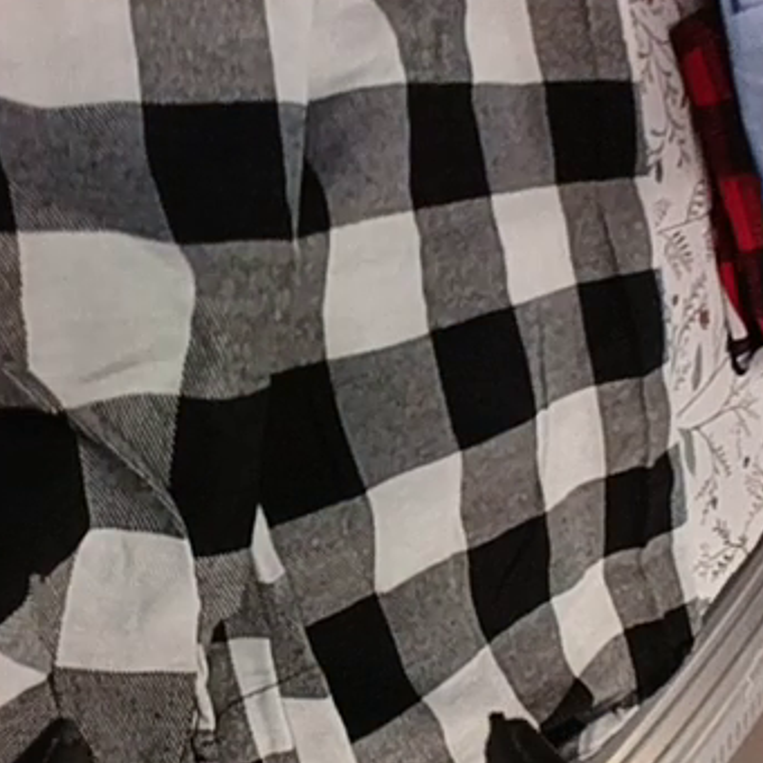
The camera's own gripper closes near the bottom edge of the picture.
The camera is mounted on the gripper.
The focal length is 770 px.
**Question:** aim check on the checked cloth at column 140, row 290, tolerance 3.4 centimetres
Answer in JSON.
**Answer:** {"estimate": false}

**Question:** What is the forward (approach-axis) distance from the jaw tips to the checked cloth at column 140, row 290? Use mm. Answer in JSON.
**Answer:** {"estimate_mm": 83}

